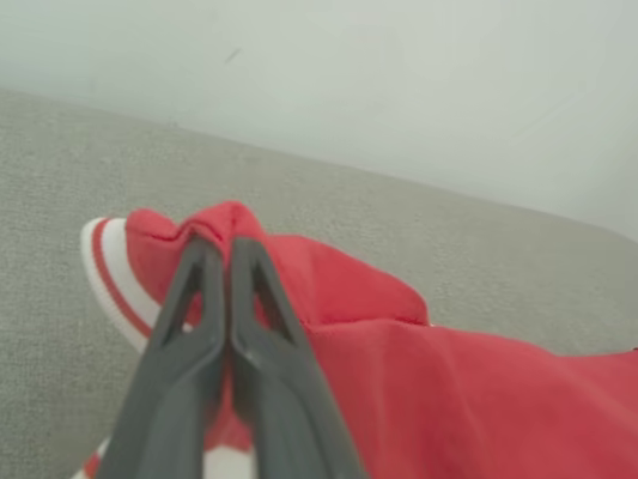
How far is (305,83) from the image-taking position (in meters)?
0.619

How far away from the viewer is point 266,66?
0.590m

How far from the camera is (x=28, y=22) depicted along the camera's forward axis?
47.8cm

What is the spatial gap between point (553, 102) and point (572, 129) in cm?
6.1

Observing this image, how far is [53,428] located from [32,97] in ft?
0.804

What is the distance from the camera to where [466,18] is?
0.632 m

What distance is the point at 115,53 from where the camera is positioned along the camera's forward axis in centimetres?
52.6

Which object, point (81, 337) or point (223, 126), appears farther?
point (223, 126)

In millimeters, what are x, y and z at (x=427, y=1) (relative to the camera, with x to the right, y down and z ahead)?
(106, -236, 604)

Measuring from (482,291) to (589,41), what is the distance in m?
0.434

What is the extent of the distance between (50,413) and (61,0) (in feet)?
1.367

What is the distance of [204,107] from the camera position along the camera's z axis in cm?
59.6

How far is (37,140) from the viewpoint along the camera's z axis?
30.9cm

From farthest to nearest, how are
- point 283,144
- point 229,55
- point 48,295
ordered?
point 283,144 → point 229,55 → point 48,295

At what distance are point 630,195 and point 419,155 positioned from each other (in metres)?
0.366

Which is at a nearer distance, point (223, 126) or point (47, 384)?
point (47, 384)

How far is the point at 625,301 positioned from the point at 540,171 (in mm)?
337

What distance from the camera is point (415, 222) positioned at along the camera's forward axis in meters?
0.451

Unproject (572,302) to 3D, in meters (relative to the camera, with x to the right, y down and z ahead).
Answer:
(0.181, 0.046, 0.463)

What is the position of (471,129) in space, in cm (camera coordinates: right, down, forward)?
(17.7, -13.1, 73.7)

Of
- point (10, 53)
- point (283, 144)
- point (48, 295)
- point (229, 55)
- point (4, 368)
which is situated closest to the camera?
point (4, 368)

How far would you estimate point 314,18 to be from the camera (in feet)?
1.885

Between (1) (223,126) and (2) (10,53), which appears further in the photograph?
(1) (223,126)
